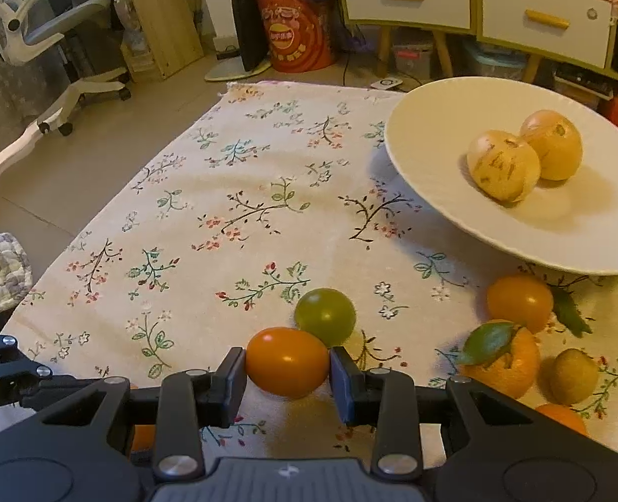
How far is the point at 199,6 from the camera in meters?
1.47

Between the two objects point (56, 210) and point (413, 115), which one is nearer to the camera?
point (413, 115)

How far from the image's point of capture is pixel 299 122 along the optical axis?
320mm

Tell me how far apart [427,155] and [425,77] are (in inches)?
38.83

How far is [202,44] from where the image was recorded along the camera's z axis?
5.235 feet

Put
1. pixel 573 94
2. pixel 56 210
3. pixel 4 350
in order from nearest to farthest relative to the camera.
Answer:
1. pixel 4 350
2. pixel 573 94
3. pixel 56 210

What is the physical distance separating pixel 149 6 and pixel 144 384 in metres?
1.68

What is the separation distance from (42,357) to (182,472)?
215 mm

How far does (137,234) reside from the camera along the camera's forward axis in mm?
254

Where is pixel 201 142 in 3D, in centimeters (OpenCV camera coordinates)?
(-9.9, -10.1, 32.6)

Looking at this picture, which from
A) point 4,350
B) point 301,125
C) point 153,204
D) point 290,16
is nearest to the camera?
point 4,350

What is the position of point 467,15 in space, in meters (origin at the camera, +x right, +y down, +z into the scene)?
(0.428, -0.629, 0.781)

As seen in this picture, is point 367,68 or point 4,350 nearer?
point 4,350

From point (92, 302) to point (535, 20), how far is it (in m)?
1.07

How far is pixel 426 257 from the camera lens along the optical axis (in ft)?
0.69

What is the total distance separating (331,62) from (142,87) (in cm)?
89.5

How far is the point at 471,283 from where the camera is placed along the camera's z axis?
7.62 inches

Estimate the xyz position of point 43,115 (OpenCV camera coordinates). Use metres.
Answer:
(-1.328, -0.714, 1.444)

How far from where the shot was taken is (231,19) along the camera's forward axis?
4.631ft

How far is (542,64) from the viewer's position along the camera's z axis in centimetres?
82.6

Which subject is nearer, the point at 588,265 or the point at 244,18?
the point at 588,265

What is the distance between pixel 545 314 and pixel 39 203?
1338 mm

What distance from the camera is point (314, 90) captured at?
1.208ft
